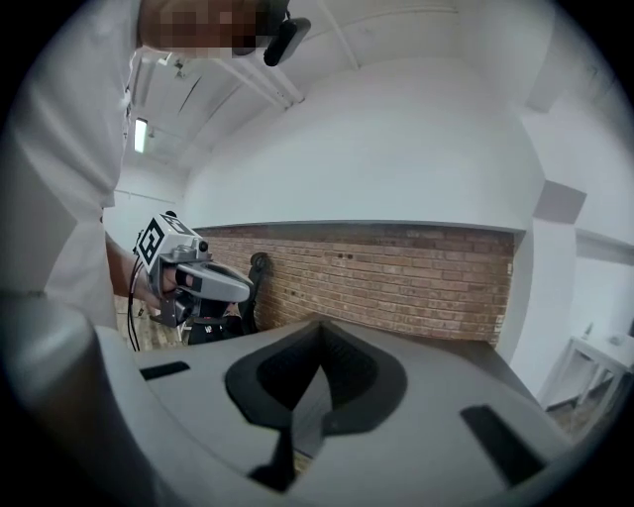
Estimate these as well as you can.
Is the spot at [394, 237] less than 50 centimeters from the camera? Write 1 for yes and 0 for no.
0

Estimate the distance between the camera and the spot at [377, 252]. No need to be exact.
92 centimeters

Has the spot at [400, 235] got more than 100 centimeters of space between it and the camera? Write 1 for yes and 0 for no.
0

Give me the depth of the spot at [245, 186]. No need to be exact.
148 centimeters

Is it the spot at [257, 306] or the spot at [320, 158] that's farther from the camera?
The spot at [257, 306]

